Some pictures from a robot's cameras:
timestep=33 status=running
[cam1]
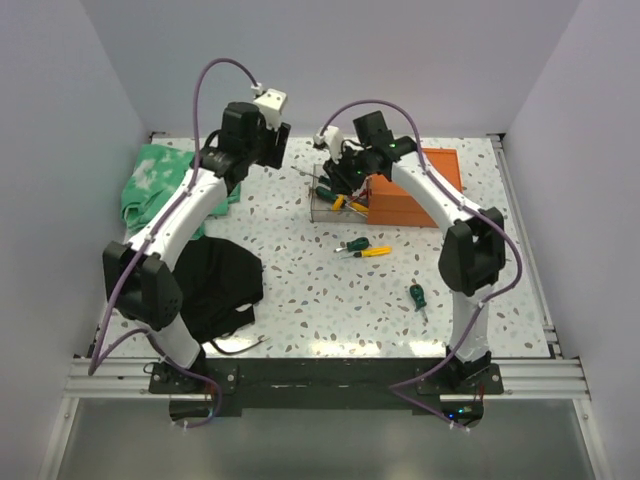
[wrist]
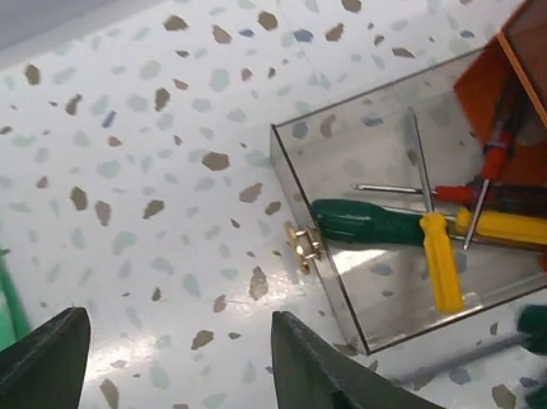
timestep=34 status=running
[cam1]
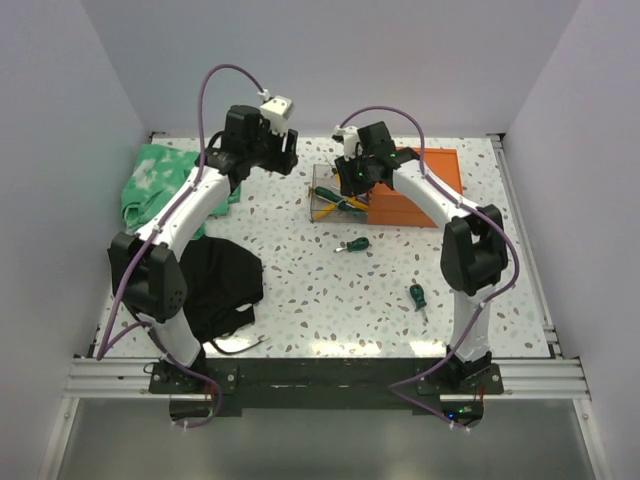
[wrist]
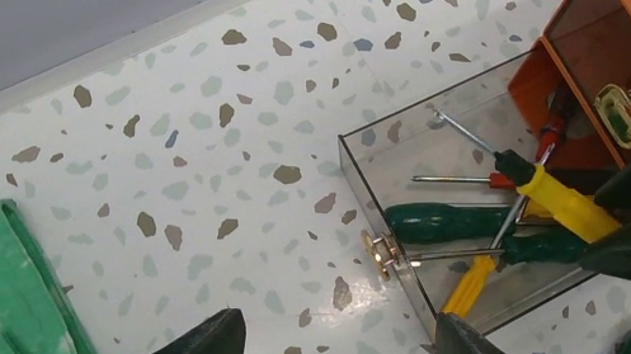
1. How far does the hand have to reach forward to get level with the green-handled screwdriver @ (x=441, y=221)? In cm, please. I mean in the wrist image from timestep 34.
16.5
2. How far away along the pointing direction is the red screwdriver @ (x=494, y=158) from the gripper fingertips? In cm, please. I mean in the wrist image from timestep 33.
19.1
